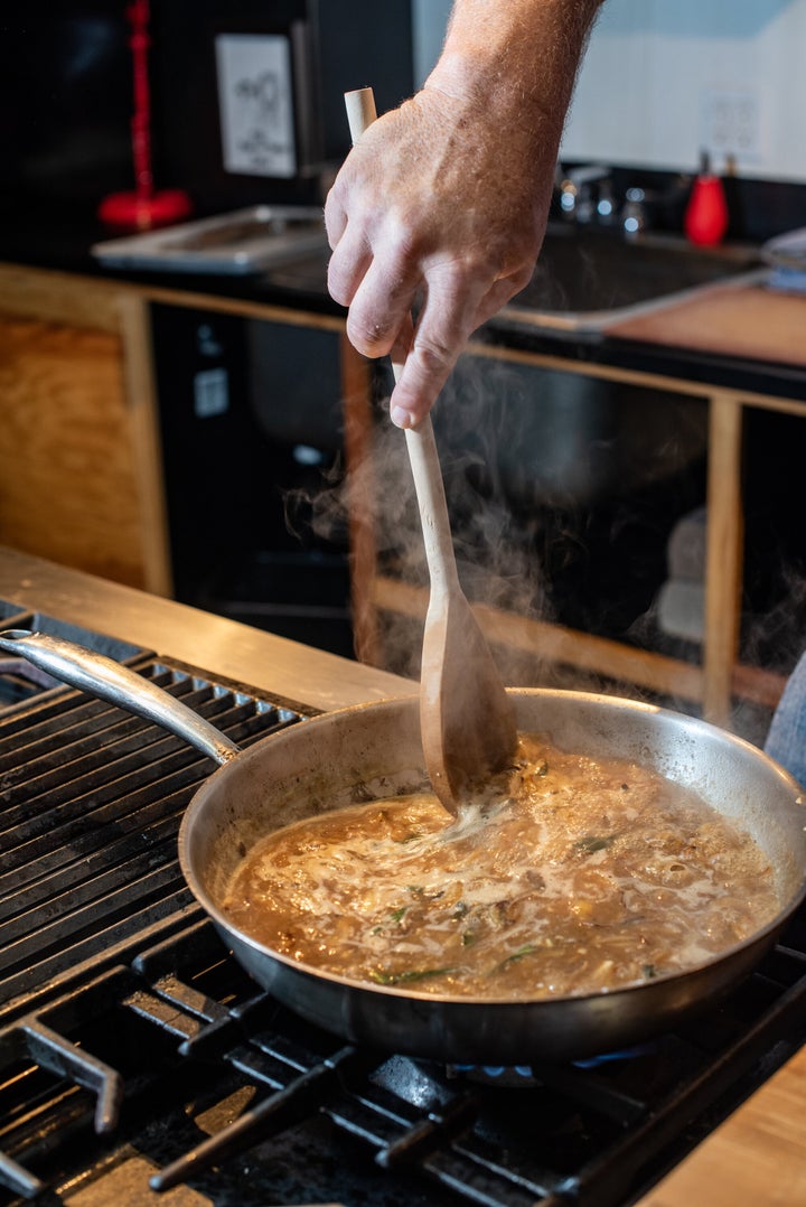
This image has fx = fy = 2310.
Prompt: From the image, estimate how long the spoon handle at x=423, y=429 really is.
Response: 0.22 metres

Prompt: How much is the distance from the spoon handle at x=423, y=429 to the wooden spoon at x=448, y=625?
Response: 0.09 metres

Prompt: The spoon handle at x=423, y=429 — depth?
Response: 1.01 metres

